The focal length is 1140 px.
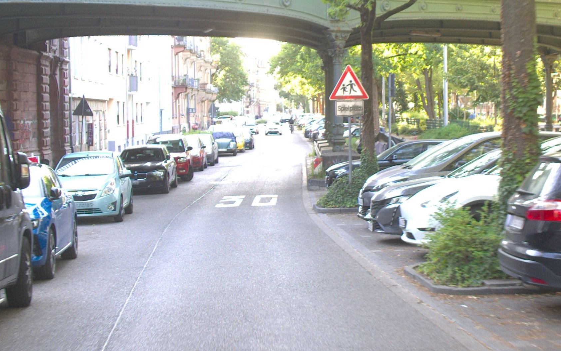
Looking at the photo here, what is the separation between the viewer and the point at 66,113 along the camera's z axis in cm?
4395

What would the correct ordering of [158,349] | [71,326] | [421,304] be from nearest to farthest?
[158,349] < [71,326] < [421,304]

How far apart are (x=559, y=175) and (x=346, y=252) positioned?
652cm

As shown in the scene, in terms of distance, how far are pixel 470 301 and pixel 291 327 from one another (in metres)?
2.14

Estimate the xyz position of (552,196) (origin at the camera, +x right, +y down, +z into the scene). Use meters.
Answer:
(2.31, 0.18, 9.73)

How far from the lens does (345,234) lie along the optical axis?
19.0 metres

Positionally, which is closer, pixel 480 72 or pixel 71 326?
pixel 71 326

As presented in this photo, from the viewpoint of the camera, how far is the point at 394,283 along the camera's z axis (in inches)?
506

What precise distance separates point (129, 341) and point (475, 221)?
461 centimetres

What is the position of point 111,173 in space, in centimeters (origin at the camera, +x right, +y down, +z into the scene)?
(-365, -4, 2457)

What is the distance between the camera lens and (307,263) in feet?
49.2

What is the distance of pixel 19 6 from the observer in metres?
32.4

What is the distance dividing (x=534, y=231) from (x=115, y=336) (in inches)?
145

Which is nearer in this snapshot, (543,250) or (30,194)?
(543,250)

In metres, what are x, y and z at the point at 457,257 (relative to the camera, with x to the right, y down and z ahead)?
(1.95, 0.89, 12.52)

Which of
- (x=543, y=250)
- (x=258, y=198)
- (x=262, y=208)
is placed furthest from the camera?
(x=258, y=198)

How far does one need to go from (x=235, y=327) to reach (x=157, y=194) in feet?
76.7

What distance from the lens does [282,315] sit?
10.6 metres

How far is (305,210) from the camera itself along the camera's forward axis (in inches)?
980

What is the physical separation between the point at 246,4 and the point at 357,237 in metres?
16.0

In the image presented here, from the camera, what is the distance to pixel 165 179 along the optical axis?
33.8 meters

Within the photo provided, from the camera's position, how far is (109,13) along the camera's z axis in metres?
33.9
